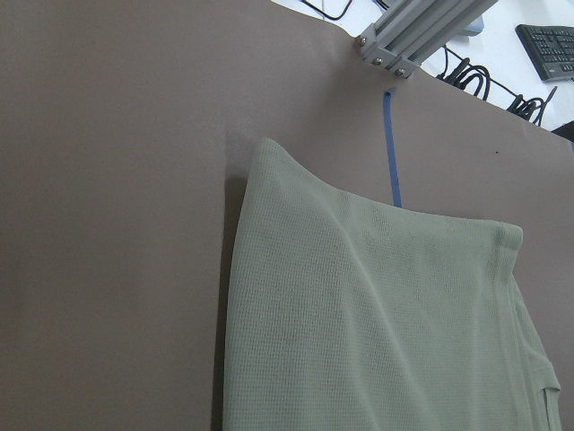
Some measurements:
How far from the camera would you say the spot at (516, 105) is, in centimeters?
about 70.4 centimetres

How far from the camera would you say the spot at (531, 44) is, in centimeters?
about 94.9 centimetres

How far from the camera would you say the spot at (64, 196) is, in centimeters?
about 24.8 centimetres

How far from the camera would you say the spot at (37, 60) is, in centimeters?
about 26.7 centimetres

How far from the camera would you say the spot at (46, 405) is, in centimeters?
about 20.8 centimetres

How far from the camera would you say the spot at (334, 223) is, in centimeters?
about 32.4 centimetres

